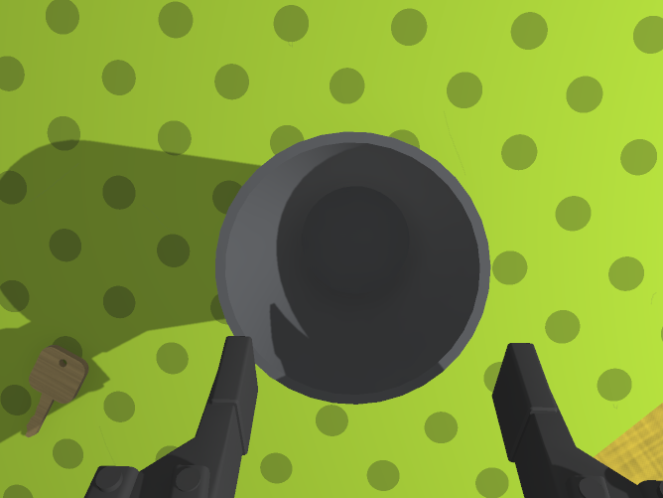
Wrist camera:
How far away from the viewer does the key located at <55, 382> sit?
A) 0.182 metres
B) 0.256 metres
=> B)
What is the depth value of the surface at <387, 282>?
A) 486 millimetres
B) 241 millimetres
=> B)
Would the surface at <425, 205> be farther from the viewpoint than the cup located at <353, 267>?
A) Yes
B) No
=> B)
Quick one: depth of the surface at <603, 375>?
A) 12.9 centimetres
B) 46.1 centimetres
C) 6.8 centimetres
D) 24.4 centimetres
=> D)
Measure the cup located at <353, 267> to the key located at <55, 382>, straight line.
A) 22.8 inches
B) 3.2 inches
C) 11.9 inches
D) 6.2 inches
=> D)
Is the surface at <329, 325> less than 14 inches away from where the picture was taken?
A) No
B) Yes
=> B)
